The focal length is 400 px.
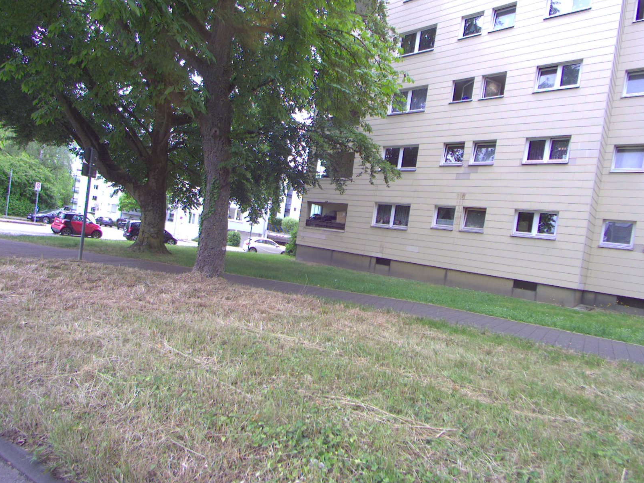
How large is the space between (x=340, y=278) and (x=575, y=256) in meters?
8.16

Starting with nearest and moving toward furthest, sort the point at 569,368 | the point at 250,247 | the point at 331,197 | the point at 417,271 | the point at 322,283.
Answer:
the point at 569,368
the point at 322,283
the point at 417,271
the point at 331,197
the point at 250,247

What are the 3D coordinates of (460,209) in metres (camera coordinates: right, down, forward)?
(5.74, -1.26, 16.88)

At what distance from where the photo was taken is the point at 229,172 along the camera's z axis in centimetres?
786

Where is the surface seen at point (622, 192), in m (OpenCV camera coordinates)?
(10.70, -1.69, 14.79)

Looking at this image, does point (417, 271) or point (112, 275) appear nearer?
point (112, 275)

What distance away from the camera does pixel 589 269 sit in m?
15.2

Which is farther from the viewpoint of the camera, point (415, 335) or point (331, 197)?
point (331, 197)

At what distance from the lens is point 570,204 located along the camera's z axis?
14.4 m

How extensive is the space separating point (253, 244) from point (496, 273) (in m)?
20.5

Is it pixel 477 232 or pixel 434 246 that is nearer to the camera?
pixel 477 232

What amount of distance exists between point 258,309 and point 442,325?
3.33m

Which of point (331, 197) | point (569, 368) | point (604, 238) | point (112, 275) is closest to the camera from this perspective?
point (569, 368)

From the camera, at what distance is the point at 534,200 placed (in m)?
15.1

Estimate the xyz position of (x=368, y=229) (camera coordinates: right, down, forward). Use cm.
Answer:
(228, -54, 1964)

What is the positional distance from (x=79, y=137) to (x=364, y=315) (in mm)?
13784

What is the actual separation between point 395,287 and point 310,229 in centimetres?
881

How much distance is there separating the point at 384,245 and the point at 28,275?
1471cm

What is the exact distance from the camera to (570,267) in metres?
14.3

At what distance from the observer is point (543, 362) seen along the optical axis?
5243 mm

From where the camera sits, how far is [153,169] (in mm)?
15281

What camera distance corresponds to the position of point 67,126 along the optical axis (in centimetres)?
1581

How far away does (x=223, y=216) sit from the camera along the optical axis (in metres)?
7.86
